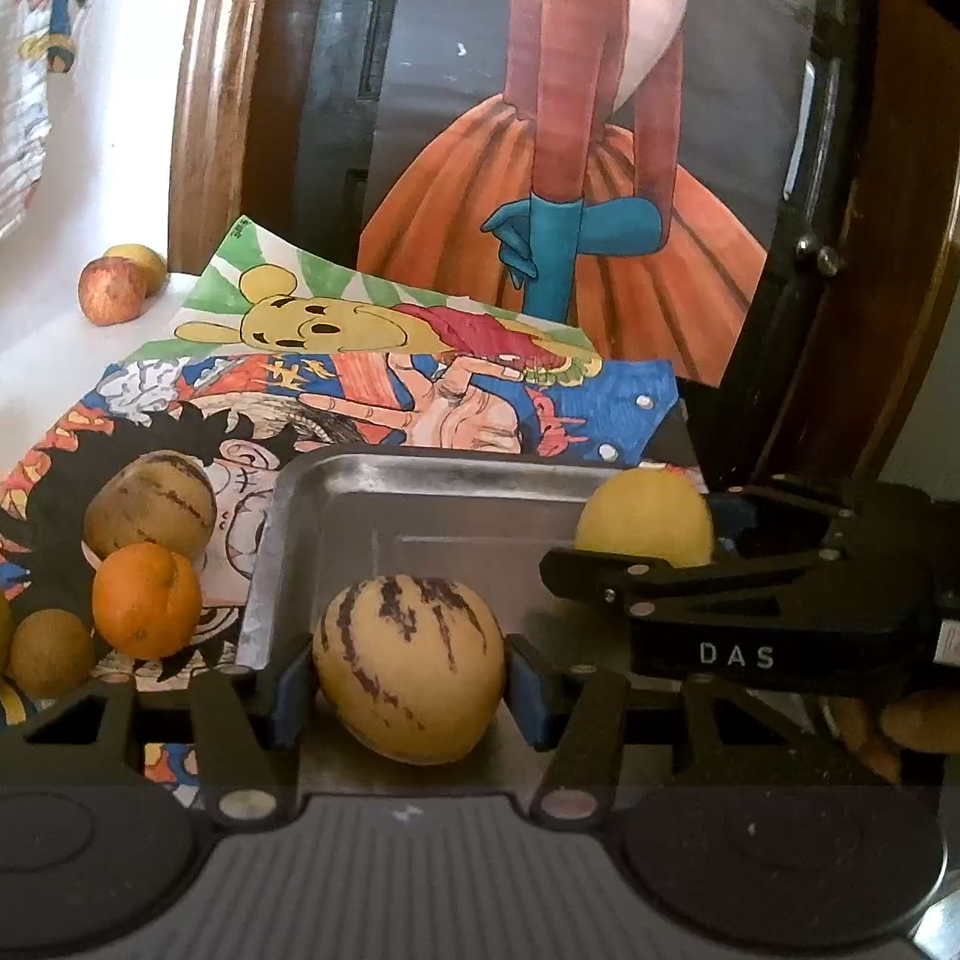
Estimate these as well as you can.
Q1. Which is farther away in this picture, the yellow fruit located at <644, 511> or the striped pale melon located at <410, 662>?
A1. the yellow fruit

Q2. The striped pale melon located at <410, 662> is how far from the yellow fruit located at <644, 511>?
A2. approx. 11.1 centimetres

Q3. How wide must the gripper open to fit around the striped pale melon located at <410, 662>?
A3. approx. 4.5 centimetres

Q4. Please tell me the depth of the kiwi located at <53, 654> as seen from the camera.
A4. approx. 13.5 centimetres

